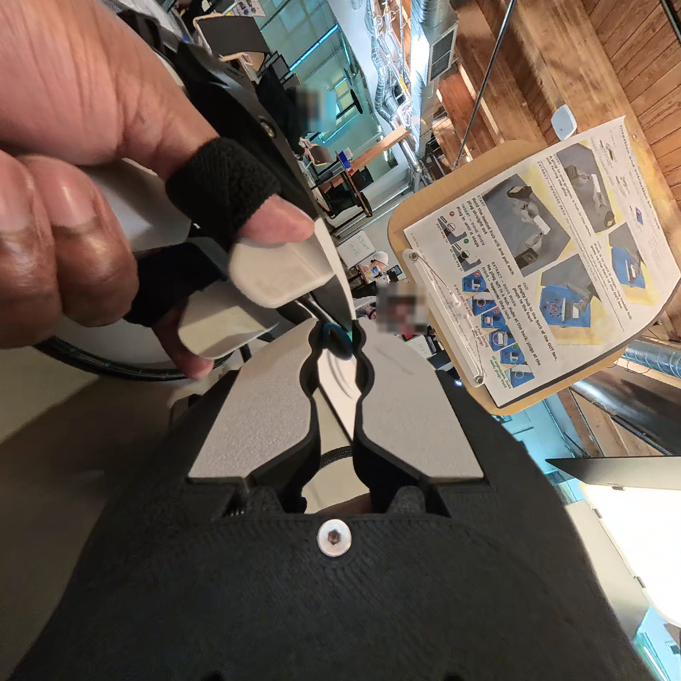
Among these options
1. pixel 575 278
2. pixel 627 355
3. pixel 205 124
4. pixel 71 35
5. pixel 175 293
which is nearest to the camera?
pixel 71 35

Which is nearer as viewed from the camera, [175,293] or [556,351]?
[175,293]

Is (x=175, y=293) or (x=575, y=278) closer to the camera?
(x=175, y=293)

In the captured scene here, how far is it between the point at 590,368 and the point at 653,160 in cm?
338.6

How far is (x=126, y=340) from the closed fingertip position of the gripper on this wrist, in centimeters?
11.4

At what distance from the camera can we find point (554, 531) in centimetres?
5.4

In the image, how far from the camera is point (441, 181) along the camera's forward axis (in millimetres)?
391

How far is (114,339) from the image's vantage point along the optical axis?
0.147 meters

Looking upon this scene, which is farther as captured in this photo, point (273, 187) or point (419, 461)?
point (273, 187)

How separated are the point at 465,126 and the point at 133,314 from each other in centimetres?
619.0

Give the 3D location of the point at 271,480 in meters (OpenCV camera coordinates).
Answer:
(-0.016, 0.033, 0.066)

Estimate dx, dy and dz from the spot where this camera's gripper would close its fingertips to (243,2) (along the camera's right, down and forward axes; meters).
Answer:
(-1.404, -4.866, 3.978)

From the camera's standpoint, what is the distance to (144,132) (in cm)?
8.0

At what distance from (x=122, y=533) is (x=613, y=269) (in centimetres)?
55.6

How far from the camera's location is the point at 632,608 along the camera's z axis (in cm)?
43.5

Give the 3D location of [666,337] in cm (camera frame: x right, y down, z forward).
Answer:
(350.3, -3.2, 307.2)

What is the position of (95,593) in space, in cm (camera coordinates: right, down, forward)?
(-4.0, 4.1, 4.7)

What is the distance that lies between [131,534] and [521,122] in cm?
502.2

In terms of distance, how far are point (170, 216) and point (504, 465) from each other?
13.5 centimetres

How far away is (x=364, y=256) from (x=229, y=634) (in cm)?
287.6

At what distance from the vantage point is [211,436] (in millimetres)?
73

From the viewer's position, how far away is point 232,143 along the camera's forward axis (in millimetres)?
94

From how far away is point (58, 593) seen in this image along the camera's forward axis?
9.3 centimetres

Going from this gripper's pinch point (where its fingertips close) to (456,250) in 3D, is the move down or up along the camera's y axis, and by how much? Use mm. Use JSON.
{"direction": "up", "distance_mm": 115}

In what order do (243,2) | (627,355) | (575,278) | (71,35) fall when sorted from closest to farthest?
(71,35) → (575,278) → (627,355) → (243,2)

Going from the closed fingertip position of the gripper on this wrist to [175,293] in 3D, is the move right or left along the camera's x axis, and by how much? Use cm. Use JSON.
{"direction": "left", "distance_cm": 6.9}

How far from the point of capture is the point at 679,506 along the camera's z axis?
370mm
